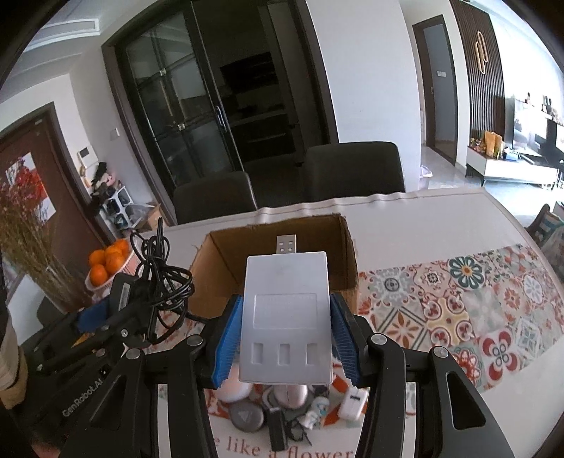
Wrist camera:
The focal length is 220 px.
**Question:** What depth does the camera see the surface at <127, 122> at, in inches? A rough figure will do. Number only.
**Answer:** 48

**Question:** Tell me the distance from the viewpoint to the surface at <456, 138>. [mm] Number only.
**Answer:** 1913

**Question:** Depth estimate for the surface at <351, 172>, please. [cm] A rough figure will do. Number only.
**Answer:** 75

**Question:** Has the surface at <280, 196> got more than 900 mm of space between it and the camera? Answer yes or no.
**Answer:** Yes

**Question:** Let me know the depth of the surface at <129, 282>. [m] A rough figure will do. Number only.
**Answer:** 0.13

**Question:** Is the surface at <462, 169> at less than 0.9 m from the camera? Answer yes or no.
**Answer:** No

